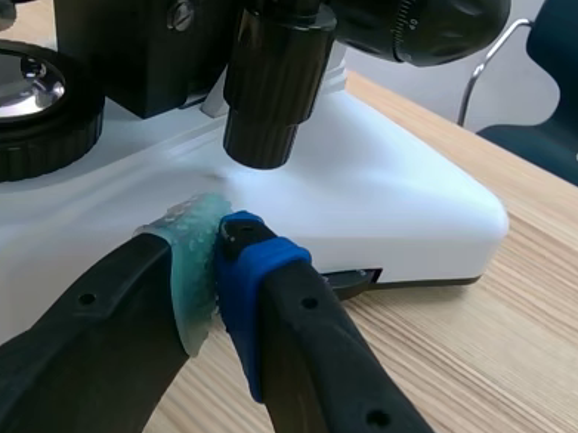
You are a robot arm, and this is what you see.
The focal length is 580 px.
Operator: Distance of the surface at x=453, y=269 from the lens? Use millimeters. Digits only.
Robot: 256
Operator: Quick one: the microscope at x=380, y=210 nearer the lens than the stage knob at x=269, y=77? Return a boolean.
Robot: false
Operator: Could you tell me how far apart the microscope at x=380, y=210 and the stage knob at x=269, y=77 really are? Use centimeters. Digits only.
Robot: 9.2
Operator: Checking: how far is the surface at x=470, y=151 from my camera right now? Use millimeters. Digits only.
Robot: 385
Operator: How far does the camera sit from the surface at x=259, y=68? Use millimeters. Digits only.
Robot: 152
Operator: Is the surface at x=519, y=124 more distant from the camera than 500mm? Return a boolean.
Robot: true
